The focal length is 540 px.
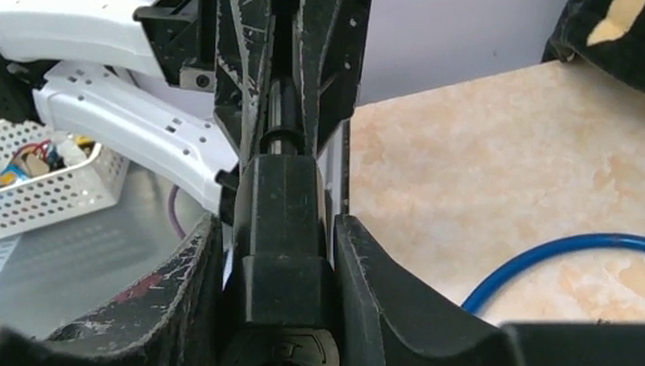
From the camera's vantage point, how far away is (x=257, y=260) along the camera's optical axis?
0.120 m

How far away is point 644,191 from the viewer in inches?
19.63

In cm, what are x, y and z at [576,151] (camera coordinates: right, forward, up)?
(25.8, 55.7, 3.3)

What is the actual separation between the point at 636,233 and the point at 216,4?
0.420 metres

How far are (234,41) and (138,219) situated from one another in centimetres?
54.1

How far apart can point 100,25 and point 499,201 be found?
0.394 metres

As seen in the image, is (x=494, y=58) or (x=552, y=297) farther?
(x=494, y=58)

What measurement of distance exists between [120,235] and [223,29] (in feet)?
1.768

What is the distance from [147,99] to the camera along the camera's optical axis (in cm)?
47.1

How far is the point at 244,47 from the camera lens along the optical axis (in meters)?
0.176

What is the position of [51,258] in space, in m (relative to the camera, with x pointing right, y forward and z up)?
(-0.349, 0.689, -0.097)

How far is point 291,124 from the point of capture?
164 millimetres

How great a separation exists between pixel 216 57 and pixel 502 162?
0.436m

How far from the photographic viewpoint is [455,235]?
20.85 inches

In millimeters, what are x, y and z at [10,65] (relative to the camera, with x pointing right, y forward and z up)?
(-272, 454, 102)

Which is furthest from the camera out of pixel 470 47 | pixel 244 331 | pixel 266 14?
pixel 470 47

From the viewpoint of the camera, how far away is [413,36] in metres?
0.710

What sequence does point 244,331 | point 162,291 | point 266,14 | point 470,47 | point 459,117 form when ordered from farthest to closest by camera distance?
point 470,47 → point 459,117 → point 266,14 → point 244,331 → point 162,291

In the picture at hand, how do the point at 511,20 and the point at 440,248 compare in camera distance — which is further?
the point at 511,20

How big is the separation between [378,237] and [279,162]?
1.393 feet

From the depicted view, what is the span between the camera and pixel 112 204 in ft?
2.379

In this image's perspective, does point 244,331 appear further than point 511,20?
No

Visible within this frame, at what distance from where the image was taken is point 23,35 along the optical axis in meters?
0.416
